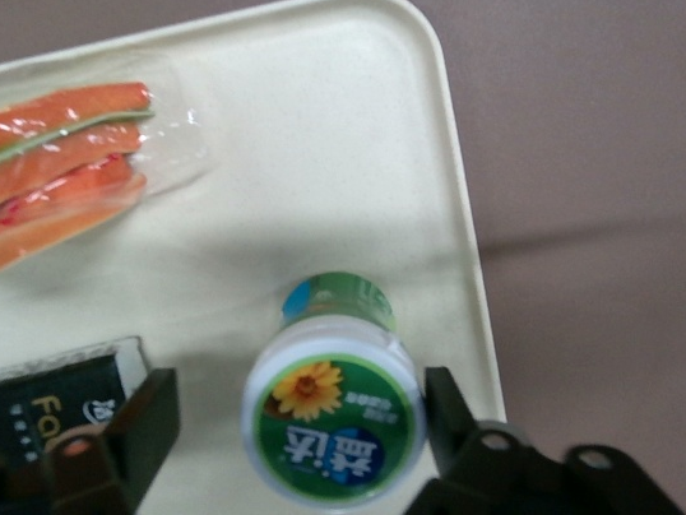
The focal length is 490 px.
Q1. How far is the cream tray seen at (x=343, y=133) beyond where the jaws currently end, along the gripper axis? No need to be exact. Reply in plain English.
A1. About 67mm.

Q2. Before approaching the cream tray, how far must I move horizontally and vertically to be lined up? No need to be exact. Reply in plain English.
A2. 13mm to the right and 78mm up should do it.

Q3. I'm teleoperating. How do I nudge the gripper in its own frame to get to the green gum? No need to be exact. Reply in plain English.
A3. About 9mm to the right, 4mm down and 18mm back.

